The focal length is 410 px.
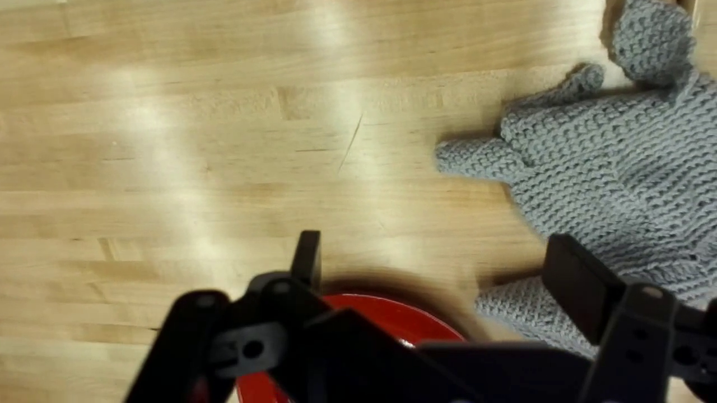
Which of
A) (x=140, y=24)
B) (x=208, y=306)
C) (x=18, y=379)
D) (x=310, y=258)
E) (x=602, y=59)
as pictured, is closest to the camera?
(x=208, y=306)

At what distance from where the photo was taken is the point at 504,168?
0.286 meters

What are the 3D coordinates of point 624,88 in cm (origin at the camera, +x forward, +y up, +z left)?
(27.9, 7.7, -18.0)

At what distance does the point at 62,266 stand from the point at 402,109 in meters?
0.392

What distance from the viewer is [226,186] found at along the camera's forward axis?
362mm

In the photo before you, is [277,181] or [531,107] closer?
[531,107]

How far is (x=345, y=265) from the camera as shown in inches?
14.56

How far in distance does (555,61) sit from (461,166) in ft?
0.310

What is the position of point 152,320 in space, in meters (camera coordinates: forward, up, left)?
(0.440, -0.127, 0.221)

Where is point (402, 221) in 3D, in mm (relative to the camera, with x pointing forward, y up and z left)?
(344, -16, -36)

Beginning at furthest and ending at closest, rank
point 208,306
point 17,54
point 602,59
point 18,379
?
point 18,379 → point 17,54 → point 602,59 → point 208,306

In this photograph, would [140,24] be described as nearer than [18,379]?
Yes

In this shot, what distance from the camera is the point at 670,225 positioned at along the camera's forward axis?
0.279 meters

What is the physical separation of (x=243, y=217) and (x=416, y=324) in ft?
0.595

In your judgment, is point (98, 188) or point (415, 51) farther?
point (98, 188)

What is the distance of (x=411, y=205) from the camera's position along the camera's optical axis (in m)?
0.337

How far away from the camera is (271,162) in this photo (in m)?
0.346

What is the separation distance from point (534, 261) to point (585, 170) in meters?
0.091

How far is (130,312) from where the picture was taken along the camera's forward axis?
441 millimetres

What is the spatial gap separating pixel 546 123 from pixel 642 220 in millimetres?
100

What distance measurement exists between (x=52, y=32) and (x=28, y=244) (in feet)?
0.741

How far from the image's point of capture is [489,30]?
0.923ft

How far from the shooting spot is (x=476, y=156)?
11.32 inches
